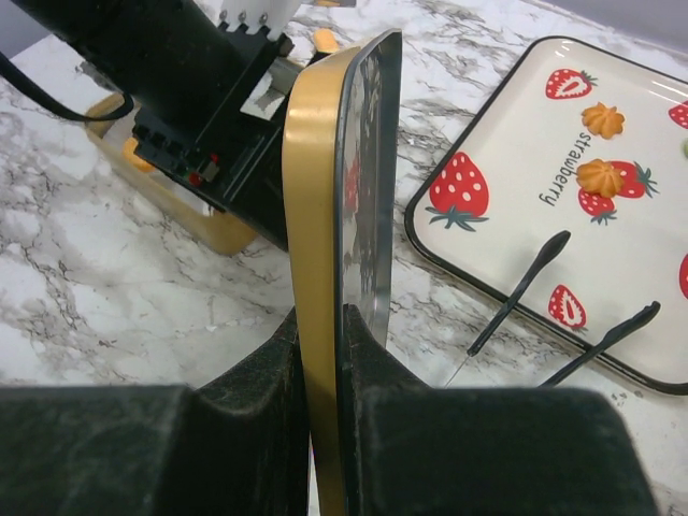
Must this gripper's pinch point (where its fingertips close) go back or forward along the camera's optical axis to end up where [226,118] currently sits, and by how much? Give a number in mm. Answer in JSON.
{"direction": "forward", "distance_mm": 69}

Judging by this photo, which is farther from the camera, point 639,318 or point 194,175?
point 639,318

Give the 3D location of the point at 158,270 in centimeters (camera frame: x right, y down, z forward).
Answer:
(-16.3, 0.8, 36.3)

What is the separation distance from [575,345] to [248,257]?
0.27m

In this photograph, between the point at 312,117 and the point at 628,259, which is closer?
the point at 312,117

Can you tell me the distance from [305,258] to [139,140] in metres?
0.21

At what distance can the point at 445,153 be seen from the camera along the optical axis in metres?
0.43

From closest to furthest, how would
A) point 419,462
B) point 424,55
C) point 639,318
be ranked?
point 419,462 → point 639,318 → point 424,55

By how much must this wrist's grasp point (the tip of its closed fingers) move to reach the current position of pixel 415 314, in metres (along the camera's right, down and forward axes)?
(0.061, 0.024, 0.196)

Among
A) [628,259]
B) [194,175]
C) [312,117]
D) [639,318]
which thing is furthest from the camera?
[628,259]

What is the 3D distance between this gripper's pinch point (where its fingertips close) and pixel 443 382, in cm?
20.1

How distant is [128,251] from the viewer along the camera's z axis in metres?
0.37

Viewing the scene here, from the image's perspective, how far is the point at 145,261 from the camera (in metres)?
0.37

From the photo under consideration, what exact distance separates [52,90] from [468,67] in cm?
47.5

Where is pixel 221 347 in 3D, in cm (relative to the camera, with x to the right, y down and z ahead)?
(-9.9, 6.8, 33.1)

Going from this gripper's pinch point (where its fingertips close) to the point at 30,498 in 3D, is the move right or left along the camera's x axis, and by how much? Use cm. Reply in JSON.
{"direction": "left", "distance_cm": 1.7}

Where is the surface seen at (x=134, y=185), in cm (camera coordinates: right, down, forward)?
(-20.1, -7.2, 39.6)

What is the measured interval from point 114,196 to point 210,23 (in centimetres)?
25.3

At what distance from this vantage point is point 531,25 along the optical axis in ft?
1.74

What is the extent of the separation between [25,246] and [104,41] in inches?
11.00

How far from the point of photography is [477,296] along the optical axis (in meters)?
0.35

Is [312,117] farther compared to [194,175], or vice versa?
[194,175]

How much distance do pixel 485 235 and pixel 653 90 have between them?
291mm

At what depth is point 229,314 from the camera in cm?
34.4

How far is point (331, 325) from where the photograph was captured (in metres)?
0.10

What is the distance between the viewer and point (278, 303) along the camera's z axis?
0.35 metres

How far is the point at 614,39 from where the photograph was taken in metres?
0.52
